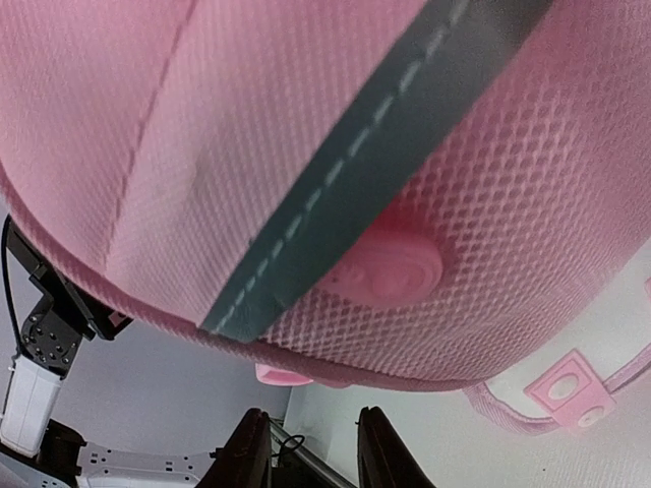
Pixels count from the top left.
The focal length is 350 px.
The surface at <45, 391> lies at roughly 0.256 meters from the camera.
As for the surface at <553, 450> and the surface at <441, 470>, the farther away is the surface at <441, 470>.
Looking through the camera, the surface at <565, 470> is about 0.190 meters away.
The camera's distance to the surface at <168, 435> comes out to 0.564 meters.
